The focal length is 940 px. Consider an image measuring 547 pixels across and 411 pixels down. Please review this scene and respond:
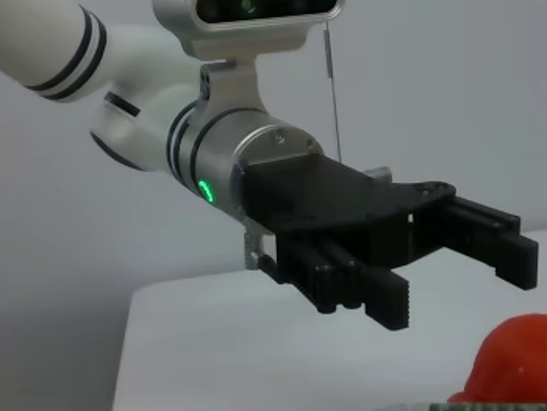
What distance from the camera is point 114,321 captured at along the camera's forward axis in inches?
33.93

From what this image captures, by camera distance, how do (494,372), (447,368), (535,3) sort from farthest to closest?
(535,3)
(447,368)
(494,372)

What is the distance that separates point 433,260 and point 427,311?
0.134 meters

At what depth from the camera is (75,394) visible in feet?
2.859

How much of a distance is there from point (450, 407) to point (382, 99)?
47.2 cm

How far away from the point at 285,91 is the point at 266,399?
334 mm

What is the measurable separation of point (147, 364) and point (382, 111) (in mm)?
325

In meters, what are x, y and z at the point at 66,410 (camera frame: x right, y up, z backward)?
(-0.184, -0.182, -0.874)

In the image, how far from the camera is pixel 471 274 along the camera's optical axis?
0.784 meters

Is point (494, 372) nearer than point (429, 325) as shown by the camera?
Yes

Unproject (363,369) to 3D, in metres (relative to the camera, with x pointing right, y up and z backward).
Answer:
(0.058, -0.105, -0.609)

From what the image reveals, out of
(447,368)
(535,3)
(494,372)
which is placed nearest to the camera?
(494,372)

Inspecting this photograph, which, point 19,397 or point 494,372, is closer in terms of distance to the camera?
point 494,372

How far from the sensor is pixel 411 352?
627mm

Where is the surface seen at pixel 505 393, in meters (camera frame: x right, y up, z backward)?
(0.111, -0.090, -0.455)

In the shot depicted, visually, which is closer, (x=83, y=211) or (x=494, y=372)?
(x=494, y=372)

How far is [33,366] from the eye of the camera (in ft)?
2.833

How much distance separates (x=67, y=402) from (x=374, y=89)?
39.1cm

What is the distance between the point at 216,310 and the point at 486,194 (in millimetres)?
287

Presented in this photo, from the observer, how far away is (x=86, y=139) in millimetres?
828

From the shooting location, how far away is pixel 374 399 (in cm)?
56.2

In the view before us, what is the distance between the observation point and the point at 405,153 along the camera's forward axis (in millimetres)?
859

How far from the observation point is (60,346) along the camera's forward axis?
0.862 metres
